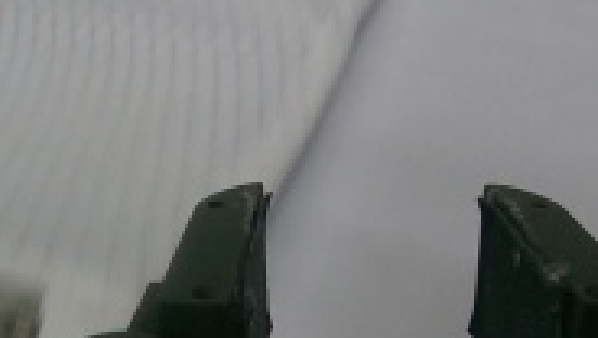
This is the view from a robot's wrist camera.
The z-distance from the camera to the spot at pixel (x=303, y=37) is 20 cm.
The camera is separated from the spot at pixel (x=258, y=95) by 19 cm.
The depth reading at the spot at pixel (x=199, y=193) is 17 cm.
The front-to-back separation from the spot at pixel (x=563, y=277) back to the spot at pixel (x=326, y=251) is 8 cm.
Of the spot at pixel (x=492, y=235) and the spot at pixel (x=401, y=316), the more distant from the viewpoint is the spot at pixel (x=401, y=316).
